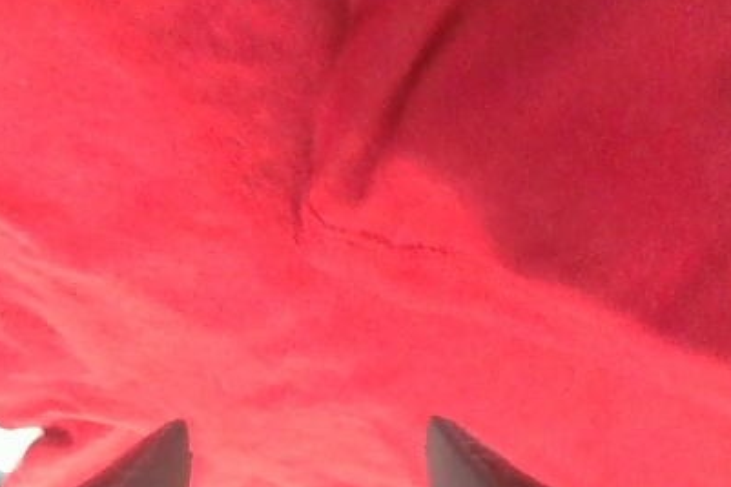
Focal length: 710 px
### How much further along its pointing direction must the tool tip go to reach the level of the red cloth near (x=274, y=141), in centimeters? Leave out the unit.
6.0

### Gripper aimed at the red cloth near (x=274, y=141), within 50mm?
Yep

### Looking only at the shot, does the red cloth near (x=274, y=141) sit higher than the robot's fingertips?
Yep

